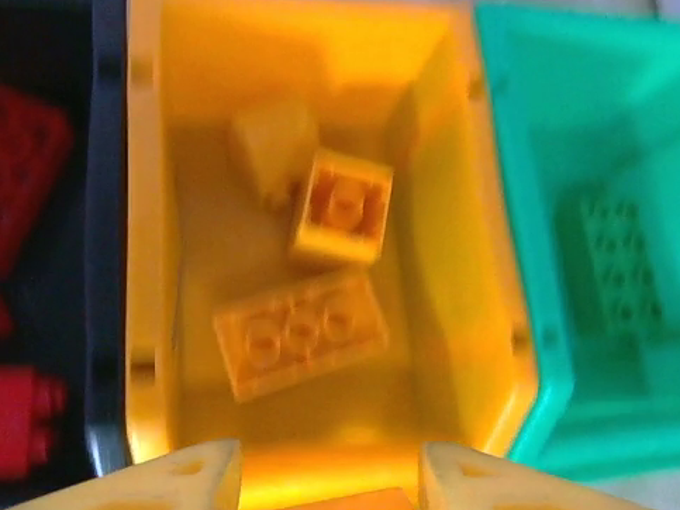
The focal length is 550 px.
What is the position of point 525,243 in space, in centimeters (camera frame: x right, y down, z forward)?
(6.1, -0.4, 18.4)

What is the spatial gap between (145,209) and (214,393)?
9.4 centimetres

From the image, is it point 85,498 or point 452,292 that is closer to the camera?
point 85,498

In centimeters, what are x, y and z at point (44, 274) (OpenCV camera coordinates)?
(-11.8, 0.8, 21.7)

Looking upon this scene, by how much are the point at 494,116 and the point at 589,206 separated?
0.098 m

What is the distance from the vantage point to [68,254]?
0.221 metres

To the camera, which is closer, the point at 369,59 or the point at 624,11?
the point at 369,59

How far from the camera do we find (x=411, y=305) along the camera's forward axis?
240 mm

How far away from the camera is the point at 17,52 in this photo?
189mm

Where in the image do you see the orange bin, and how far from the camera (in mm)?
[148, 204], 158 mm

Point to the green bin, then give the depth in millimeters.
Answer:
(514, 204), 187 millimeters

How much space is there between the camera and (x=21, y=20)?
0.174m

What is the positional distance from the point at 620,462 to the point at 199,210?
0.202m

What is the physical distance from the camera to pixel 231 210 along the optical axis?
0.241m

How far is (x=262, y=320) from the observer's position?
0.213 metres

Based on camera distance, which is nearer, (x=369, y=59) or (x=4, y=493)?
(x=4, y=493)

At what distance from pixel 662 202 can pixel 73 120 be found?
0.265 m

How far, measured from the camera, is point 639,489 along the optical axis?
26.0cm

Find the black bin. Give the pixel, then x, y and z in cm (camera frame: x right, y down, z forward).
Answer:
(106, 275), at (-6.5, 0.6, 15.1)

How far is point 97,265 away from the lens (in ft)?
0.497
